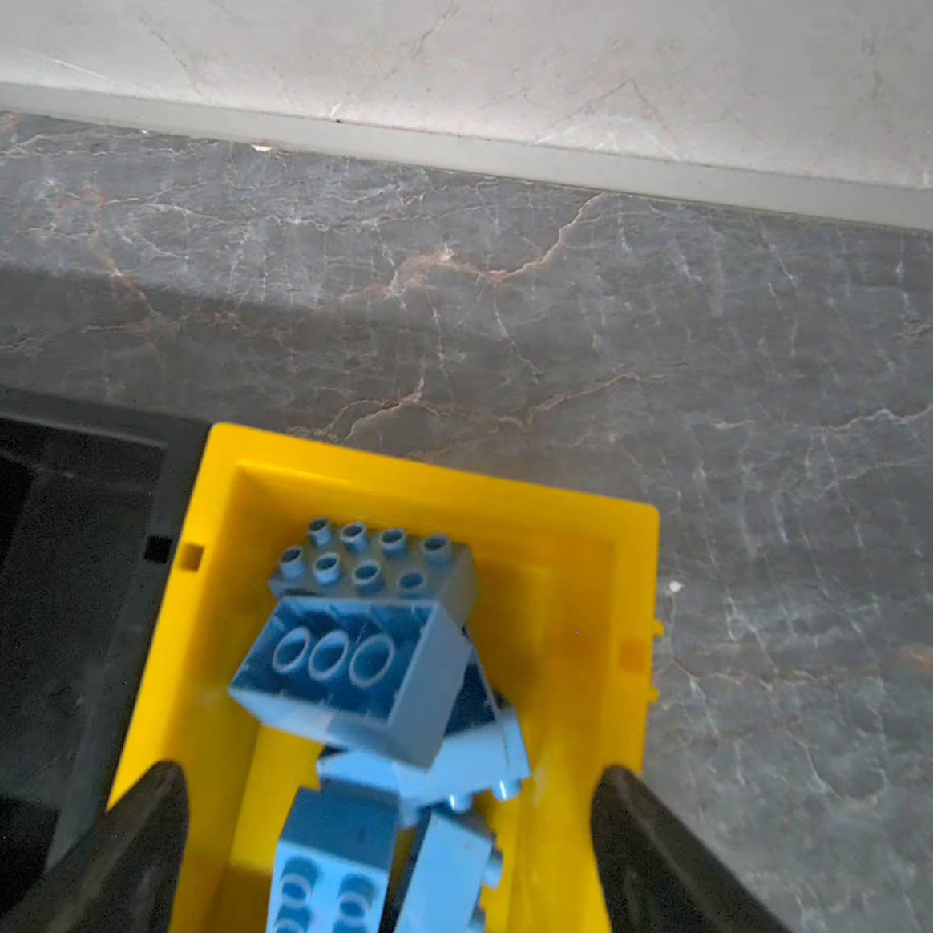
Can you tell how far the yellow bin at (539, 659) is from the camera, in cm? around 19.5 cm
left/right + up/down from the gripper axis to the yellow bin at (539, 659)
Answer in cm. 5.5 cm to the right, then 5.4 cm down
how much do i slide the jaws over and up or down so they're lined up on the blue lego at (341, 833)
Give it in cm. 1.3 cm to the left, then 6.2 cm down
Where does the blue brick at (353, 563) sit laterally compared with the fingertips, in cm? 1.0 cm to the left
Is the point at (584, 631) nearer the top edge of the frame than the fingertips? yes
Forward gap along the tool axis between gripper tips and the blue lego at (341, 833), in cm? around 3.1 cm
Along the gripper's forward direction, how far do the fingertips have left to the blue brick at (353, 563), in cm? around 7.3 cm
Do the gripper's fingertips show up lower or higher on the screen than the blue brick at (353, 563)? lower
